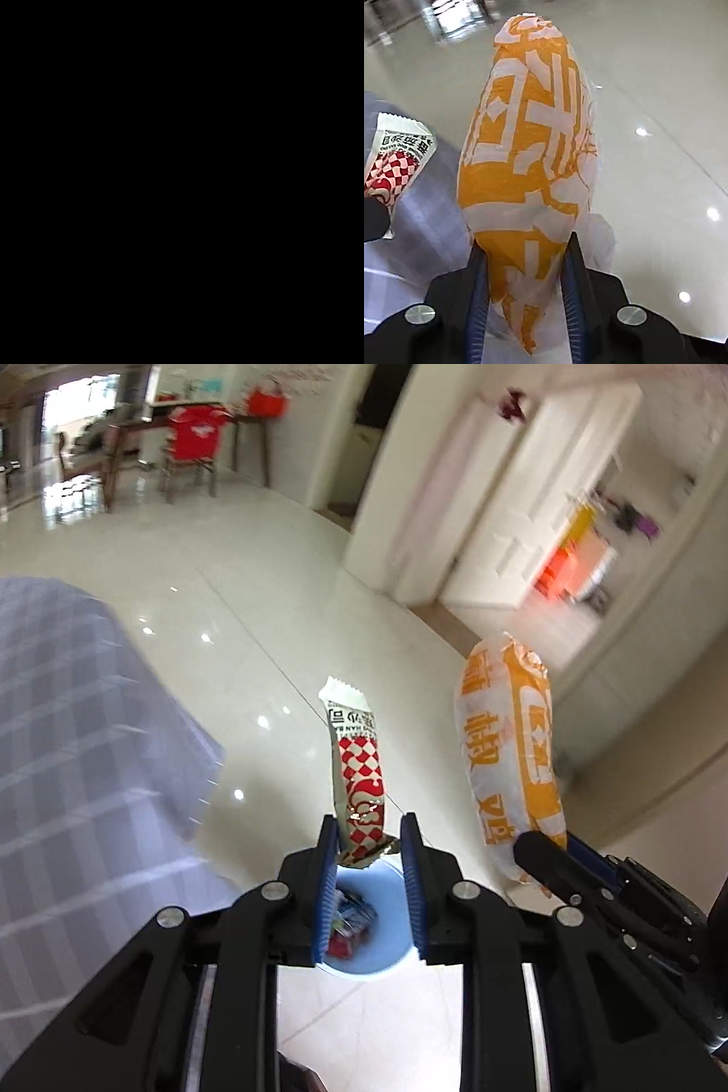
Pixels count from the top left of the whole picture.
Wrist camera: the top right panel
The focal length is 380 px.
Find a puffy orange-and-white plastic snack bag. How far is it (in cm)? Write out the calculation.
Position in the image: (531, 176)
Opposite edges: (458, 163), (591, 201)
Apparent span = √((591 - 458)² + (201 - 163)²) = 138 px
Physical span ≈ 4.7 cm
Depth = focal length · physical span / apparent span = 380 · 4.7 / 138 = 12.9 cm
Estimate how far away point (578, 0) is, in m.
2.493
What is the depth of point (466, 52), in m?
2.536
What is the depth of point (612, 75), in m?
1.574
